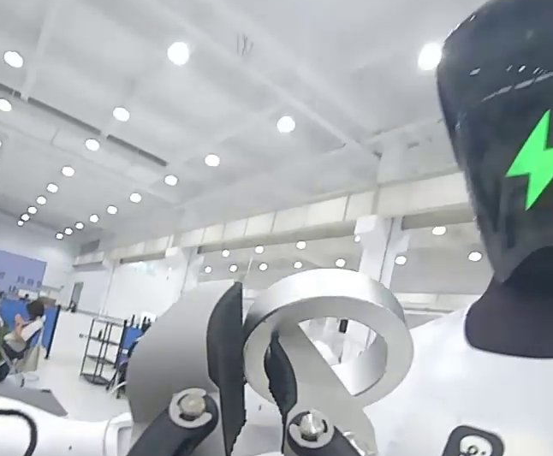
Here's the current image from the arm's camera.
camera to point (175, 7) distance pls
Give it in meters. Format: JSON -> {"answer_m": 4.948}
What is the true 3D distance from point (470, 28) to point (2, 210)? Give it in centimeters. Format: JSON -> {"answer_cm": 873.4}
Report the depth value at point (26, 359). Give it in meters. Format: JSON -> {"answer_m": 4.227}
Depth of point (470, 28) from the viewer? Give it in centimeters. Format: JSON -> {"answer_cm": 31.9}
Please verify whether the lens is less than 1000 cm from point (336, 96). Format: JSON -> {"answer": true}
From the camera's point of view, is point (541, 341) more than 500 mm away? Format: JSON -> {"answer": false}
